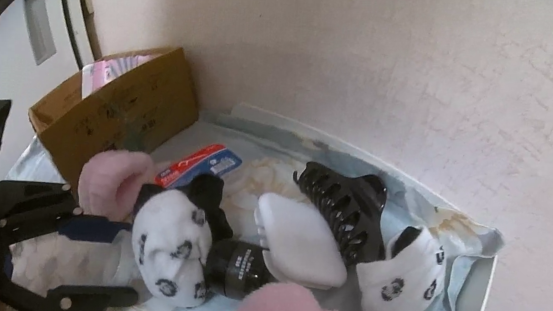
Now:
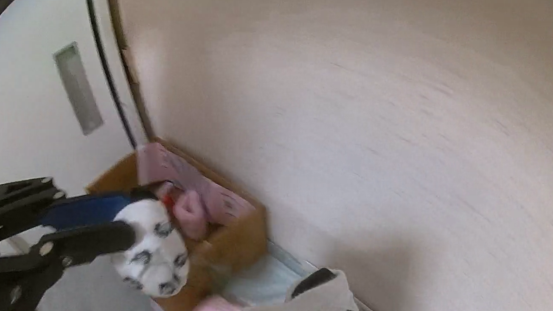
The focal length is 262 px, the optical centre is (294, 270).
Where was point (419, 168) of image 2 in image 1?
out of view
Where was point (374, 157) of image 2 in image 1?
out of view
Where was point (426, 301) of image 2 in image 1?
[396, 60]
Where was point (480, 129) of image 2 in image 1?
out of view
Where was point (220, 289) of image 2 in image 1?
[133, 152]
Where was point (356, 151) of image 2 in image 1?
out of view
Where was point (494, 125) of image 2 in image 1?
out of view
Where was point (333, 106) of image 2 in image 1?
out of view
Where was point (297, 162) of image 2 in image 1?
out of view
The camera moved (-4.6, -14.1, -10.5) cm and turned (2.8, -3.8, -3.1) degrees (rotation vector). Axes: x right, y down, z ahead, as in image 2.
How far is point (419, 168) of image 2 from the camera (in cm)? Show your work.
In image 1: out of view, so can't triangulate
Estimated depth ≈ 14.0 cm
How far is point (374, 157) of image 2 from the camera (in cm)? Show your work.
In image 1: out of view, so can't triangulate
Estimated depth ≈ 16.1 cm
